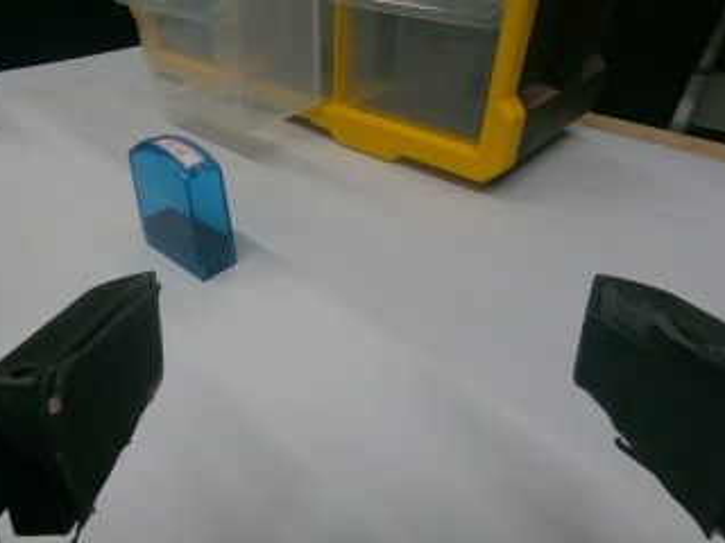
### Let me know the depth of the blue box. (in mm) Reply in plain English.
Close to 209 millimeters.

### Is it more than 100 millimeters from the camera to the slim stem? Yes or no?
The camera can't see the slim stem from here.

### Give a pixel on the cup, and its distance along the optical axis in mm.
This photo doesn't show any cup.

